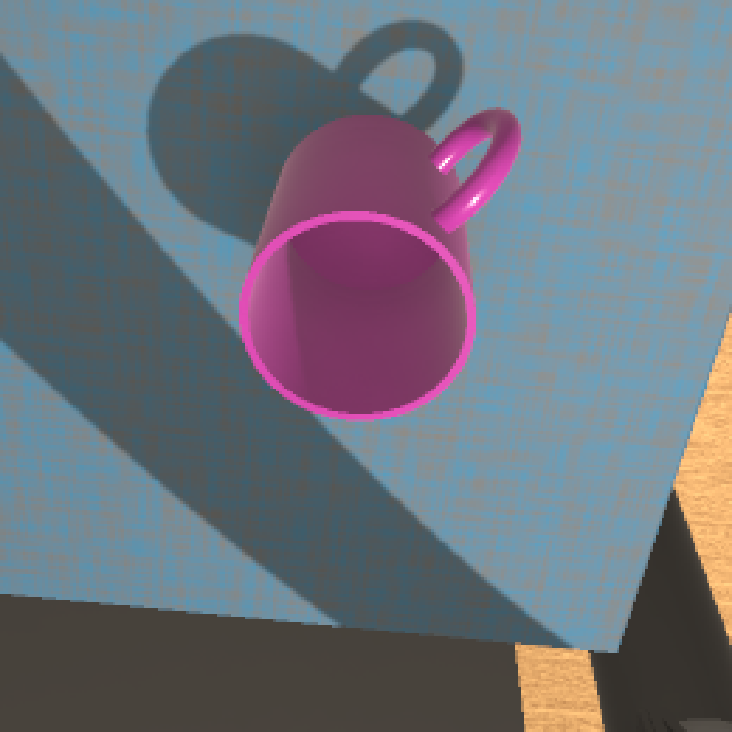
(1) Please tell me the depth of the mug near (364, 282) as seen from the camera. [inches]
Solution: The mug near (364, 282) sits about 16.8 in away.
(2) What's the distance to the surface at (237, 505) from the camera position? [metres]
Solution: Somewhere near 0.498 m.
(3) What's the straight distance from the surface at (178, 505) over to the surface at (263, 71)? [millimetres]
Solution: Close to 222 mm.
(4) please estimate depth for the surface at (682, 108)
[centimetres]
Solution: I'd estimate 38.7 cm.
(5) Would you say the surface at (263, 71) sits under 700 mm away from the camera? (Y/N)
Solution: Y
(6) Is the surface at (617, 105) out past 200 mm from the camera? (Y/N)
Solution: Y
